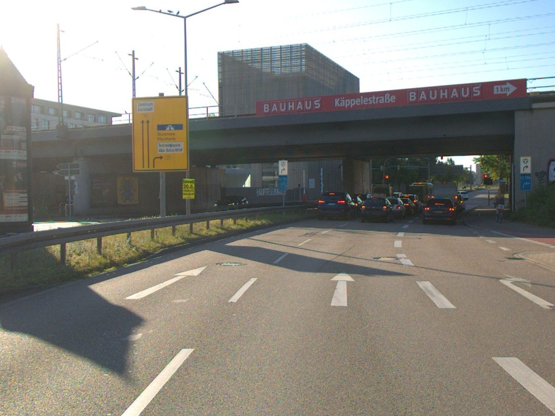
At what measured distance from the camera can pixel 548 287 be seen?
443 inches

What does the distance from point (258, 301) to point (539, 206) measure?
87.1 ft

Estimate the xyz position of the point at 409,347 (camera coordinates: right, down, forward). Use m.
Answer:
(1.42, 1.42, 6.76)

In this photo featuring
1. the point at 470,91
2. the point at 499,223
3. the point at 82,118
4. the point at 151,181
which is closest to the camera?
the point at 499,223

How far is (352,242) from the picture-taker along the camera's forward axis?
22.6 metres

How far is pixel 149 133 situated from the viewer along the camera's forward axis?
26.8m

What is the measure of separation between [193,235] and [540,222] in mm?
18239

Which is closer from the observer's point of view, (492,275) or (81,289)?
(81,289)

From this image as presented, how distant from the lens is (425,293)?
10669 mm

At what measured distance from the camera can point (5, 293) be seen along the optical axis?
9.28 metres

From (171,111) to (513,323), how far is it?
20.6 m

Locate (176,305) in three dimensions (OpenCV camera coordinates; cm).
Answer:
(-147, 135, 922)

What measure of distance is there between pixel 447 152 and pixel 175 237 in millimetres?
46672

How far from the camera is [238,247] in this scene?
19381 millimetres

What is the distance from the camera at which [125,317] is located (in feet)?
27.0

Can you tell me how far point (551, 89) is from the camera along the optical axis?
36.3m

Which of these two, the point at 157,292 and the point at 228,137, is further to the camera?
the point at 228,137

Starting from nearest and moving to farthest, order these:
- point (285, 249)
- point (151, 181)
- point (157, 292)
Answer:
1. point (157, 292)
2. point (285, 249)
3. point (151, 181)

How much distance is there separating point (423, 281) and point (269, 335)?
18.3ft

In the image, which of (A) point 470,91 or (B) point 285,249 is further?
(A) point 470,91

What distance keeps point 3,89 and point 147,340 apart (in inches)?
527

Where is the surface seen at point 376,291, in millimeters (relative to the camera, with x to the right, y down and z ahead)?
(1687, 1364, 10823)

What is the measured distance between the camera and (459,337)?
7302 mm
